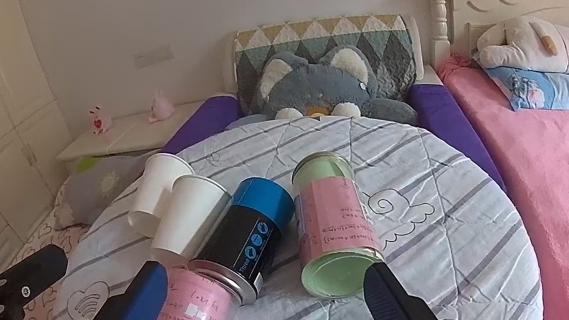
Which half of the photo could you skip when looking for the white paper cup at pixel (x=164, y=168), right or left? Right.
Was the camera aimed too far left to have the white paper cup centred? No.
